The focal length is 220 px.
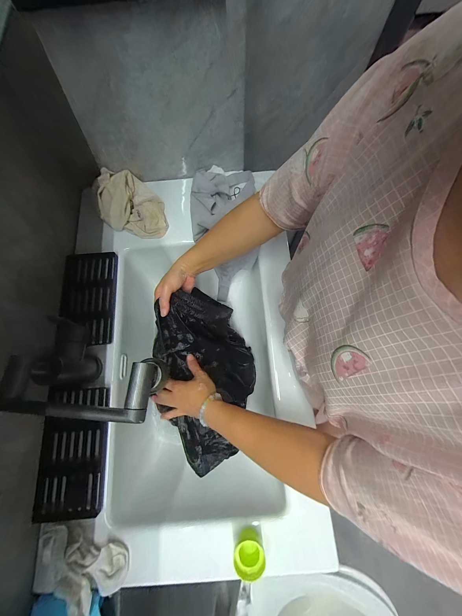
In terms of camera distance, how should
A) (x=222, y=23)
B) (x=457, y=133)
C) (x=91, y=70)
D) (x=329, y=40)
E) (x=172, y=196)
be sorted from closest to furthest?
1. (x=457, y=133)
2. (x=222, y=23)
3. (x=91, y=70)
4. (x=329, y=40)
5. (x=172, y=196)

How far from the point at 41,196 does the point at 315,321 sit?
22.85 inches

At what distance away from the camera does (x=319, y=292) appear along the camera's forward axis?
228 millimetres

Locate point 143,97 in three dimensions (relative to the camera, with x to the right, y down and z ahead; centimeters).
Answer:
(-15.4, -37.3, 39.2)

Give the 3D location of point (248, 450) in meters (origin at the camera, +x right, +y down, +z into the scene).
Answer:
(0.025, 0.202, 0.314)

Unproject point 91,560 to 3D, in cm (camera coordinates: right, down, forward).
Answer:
(-21.8, 39.6, 34.6)

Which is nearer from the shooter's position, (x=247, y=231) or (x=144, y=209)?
(x=247, y=231)

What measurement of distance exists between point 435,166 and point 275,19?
442mm

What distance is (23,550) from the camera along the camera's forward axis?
1.173 feet

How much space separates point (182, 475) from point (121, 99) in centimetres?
73.2

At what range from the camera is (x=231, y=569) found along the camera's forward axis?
0.366 meters

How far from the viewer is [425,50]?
0.519ft

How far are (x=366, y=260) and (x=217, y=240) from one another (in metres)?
0.269

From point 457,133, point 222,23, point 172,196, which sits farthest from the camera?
point 172,196

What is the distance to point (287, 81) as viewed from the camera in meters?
0.461

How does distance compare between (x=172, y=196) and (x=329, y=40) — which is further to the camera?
(x=172, y=196)

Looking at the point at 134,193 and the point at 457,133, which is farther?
the point at 134,193

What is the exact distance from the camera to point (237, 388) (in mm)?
499

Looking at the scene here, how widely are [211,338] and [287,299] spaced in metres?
0.220

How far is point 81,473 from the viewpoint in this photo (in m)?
0.394

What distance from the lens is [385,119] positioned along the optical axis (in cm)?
17.2

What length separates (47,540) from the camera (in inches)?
13.95

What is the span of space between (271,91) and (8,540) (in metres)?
0.944
